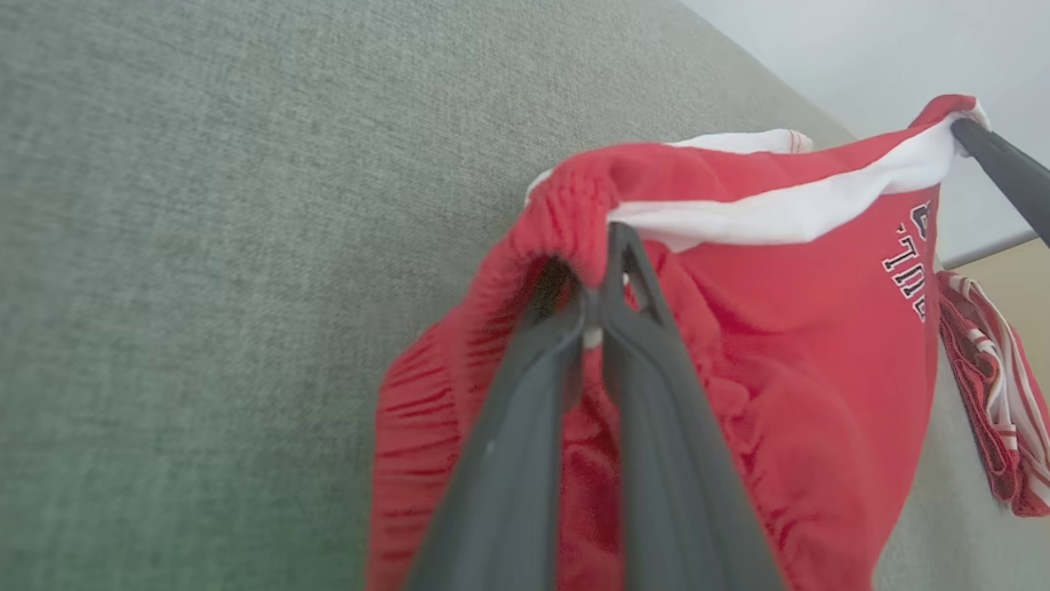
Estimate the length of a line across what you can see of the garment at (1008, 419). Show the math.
Real size ~ 17.1 cm
Edges: (961, 276), (1041, 515)
Size in pixels = sqrt((1041 - 961)**2 + (515 - 276)**2) = 252 px
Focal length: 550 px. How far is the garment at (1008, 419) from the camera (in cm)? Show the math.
Depth = focal length * real size / size in pixels = 550 * 17.1 / 252 = 37.3 cm
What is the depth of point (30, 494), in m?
0.08
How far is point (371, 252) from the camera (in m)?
0.13
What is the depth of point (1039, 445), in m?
0.37
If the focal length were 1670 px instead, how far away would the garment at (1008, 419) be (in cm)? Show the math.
Depth = focal length * real size / size in pixels = 1670 * 17.1 / 252 = 113.3 cm
